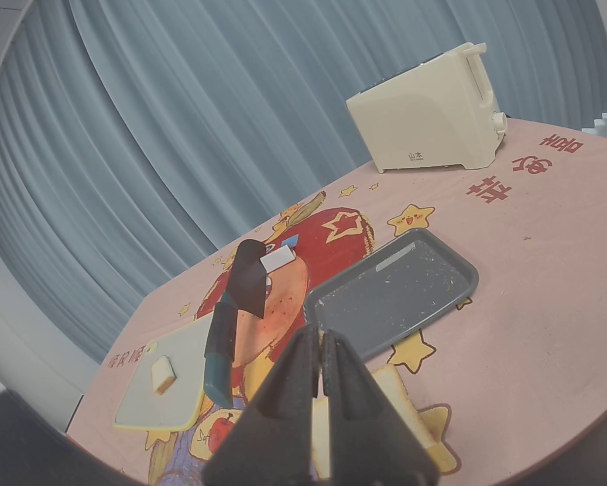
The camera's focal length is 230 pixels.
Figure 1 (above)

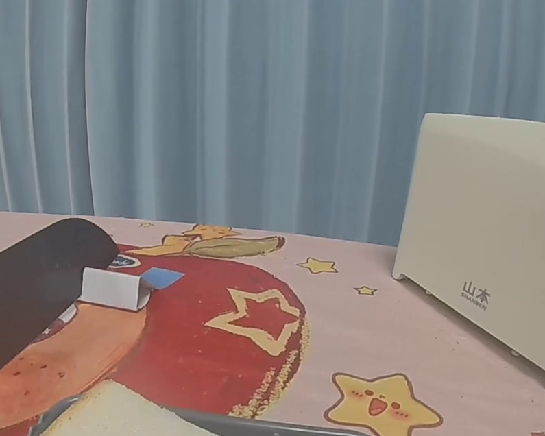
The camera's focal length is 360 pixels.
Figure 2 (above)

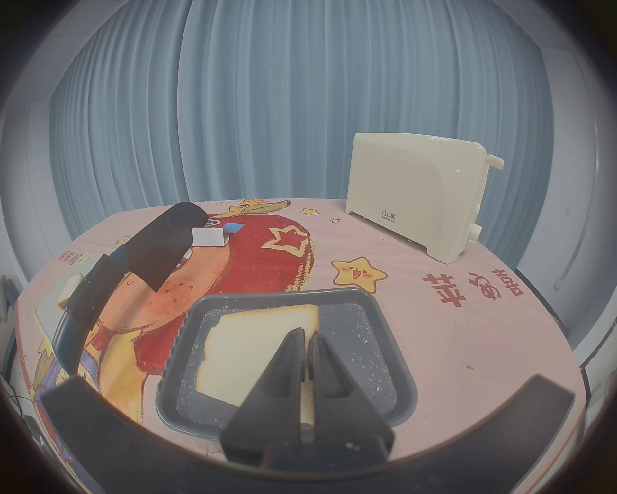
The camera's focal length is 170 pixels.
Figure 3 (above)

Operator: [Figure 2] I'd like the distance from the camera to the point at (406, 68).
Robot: 80.2 cm
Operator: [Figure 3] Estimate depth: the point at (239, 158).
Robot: 79.6 cm
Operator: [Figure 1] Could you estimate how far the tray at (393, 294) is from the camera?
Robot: 20.0 cm
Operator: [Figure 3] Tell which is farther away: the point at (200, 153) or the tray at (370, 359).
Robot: The point at (200, 153)
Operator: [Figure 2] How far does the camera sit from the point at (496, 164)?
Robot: 22.4 cm
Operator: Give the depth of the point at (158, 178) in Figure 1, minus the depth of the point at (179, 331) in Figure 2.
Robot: 77.7 cm
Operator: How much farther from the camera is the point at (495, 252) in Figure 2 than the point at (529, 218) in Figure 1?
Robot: 7.2 cm
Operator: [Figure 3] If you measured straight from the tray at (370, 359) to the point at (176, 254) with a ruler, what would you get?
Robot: 24.0 cm
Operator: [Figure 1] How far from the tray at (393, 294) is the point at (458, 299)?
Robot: 6.3 cm
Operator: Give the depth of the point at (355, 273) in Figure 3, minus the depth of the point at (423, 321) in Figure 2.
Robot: -7.7 cm
